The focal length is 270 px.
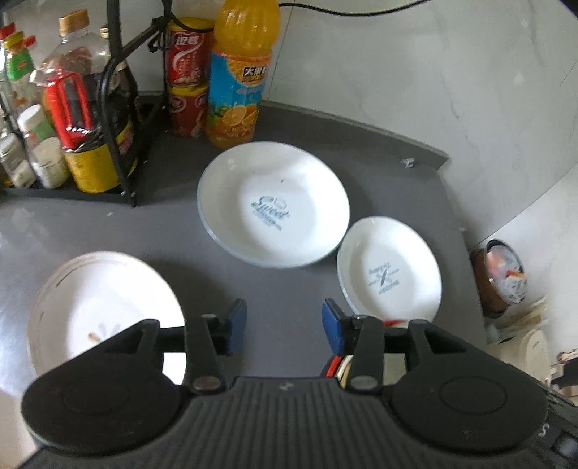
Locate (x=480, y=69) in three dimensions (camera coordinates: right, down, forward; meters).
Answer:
(0.355, -0.316, 0.315)

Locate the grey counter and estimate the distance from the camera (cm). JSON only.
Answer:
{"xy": [282, 310], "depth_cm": 31.5}

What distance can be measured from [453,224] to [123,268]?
575 millimetres

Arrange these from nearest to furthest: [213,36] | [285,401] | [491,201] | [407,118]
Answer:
1. [285,401]
2. [213,36]
3. [407,118]
4. [491,201]

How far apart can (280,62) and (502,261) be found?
83.2cm

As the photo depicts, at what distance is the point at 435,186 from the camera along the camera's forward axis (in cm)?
51.7

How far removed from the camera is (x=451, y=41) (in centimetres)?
28.4

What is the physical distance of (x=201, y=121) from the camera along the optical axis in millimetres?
386

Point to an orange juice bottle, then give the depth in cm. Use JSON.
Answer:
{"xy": [240, 72], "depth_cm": 28.5}

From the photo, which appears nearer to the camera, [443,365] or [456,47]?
[443,365]

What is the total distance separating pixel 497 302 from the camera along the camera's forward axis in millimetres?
610

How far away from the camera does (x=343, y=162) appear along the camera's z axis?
1.527 ft

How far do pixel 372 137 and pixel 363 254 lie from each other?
0.254m

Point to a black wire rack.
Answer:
(114, 30)

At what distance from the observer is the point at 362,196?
43.8 centimetres

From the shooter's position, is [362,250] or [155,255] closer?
[155,255]

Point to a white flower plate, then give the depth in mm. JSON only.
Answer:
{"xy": [105, 310], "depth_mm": 251}

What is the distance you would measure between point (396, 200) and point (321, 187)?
0.162 metres

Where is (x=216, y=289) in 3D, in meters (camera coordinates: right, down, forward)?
(-0.082, 0.056, 0.308)

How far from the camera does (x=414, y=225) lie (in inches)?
17.33

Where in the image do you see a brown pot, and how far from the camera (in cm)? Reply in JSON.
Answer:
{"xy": [500, 280], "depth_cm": 61.9}

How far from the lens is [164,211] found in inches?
13.27
